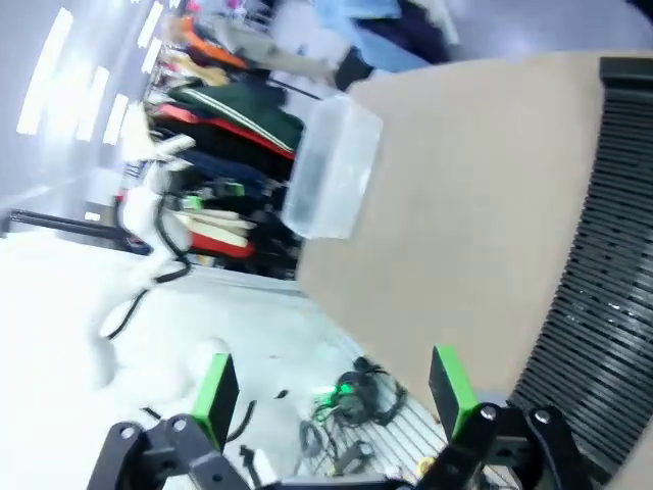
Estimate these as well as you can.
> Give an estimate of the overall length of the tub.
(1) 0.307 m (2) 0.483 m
1
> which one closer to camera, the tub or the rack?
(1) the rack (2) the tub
1
